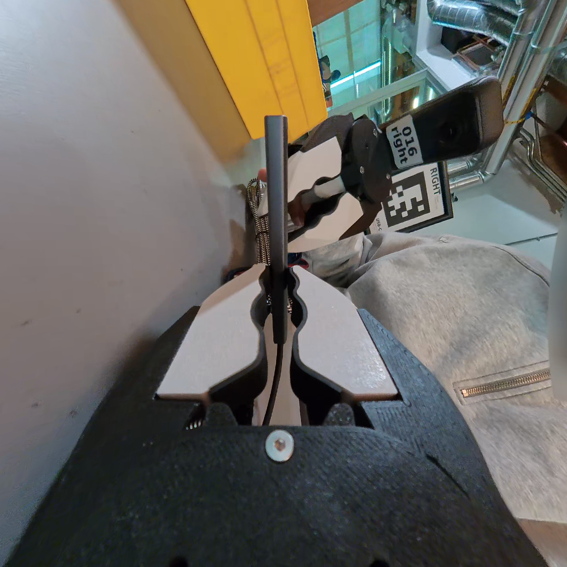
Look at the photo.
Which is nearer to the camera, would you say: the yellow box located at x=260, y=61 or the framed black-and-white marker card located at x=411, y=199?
yellow box

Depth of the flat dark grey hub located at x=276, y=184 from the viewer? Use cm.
10.7

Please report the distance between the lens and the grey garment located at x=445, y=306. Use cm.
30.8

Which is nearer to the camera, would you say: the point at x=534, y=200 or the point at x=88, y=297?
point at x=88, y=297

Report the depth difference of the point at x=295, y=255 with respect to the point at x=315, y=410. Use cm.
20.5

